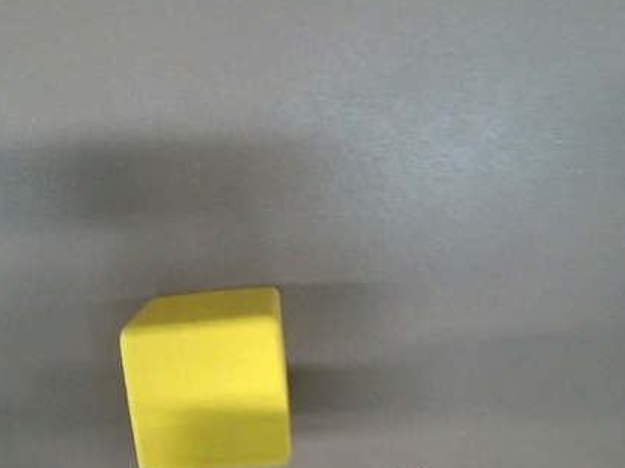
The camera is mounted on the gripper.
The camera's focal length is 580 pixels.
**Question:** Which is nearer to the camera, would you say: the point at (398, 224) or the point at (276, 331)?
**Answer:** The point at (276, 331)

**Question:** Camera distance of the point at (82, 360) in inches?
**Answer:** Approx. 9.0 in

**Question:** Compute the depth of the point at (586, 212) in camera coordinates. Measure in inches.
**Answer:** Approx. 9.1 in

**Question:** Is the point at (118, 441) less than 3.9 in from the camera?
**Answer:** No

